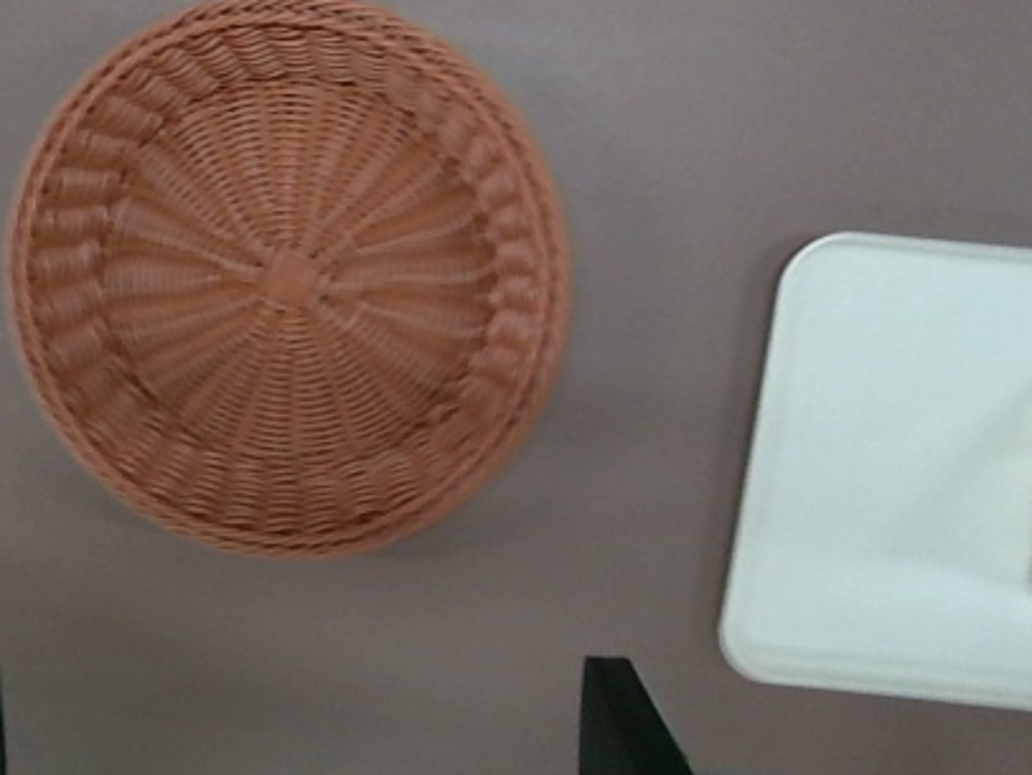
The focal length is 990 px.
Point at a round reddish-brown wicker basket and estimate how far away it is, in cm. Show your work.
Position in the image: (291, 270)
Edges: (8, 275), (568, 275)
Span in the image = 568 - 8 = 560 px
True span ≈ 29.1 cm
Depth = focal length * true span / span in the image = 990 * 29.1 / 560 = 51.4 cm
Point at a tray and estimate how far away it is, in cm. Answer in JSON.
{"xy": [875, 494], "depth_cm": 56.6}
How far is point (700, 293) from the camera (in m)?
0.553
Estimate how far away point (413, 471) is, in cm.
54.6
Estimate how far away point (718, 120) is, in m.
0.536
